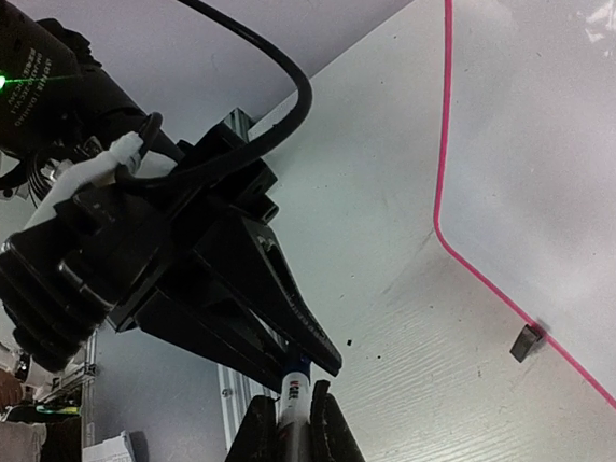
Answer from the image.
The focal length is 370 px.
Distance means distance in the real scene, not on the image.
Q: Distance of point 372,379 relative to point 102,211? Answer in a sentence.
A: The distance from point 102,211 to point 372,379 is 30.9 centimetres.
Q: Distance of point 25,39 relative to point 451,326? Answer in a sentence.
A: The distance from point 451,326 to point 25,39 is 34.2 centimetres.
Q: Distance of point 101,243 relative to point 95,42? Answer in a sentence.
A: The distance from point 95,42 to point 101,243 is 58.9 centimetres.
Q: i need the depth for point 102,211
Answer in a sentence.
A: Judging by eye, point 102,211 is 6.9 centimetres from the camera.
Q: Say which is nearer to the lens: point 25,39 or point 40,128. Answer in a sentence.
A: Between point 25,39 and point 40,128, the one closer to the camera is point 25,39.
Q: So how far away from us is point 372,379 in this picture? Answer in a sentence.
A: The distance from the camera to point 372,379 comes out to 32.3 centimetres.
